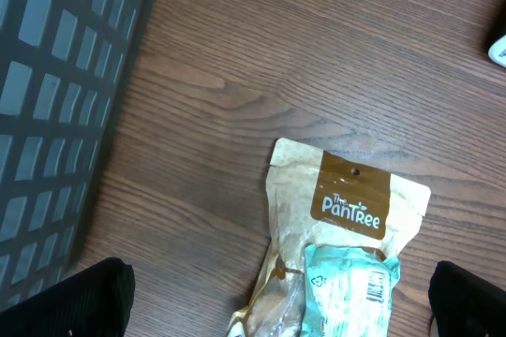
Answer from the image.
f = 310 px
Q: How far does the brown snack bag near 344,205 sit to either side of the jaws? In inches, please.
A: 2.3 to the right
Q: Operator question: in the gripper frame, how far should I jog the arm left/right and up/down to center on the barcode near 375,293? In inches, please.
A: 3.1 to the right, 4.7 down
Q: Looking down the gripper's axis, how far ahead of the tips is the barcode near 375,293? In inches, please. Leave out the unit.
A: 3.9
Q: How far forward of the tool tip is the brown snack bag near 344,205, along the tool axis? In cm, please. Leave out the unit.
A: 14.8
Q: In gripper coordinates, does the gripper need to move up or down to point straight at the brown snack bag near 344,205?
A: down
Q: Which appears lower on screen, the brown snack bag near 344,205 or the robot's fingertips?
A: the robot's fingertips
